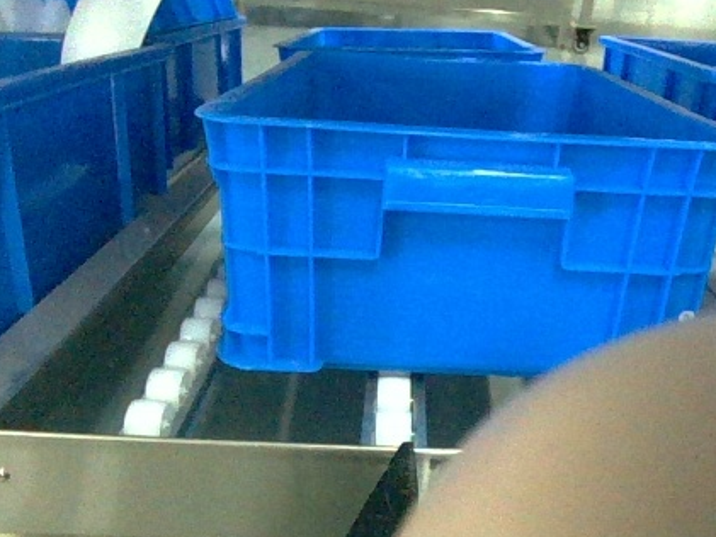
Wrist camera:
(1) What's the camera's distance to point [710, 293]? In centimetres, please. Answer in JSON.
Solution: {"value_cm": 56.5}
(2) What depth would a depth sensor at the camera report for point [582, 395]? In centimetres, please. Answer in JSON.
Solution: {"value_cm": 6.6}
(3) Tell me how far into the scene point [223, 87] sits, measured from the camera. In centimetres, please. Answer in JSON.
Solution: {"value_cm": 97.9}
